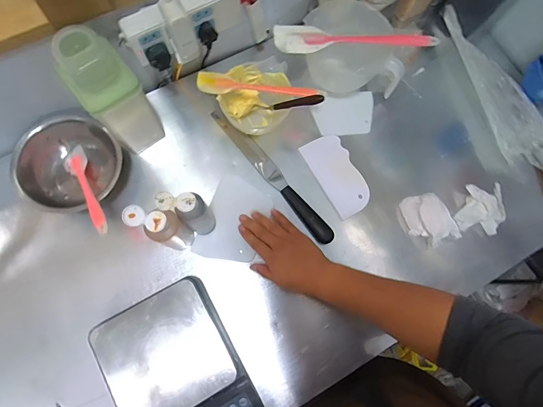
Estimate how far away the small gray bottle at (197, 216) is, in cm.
49.2
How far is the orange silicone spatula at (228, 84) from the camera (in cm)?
54.2
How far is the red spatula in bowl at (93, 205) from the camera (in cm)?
51.1
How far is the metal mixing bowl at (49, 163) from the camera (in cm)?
53.7
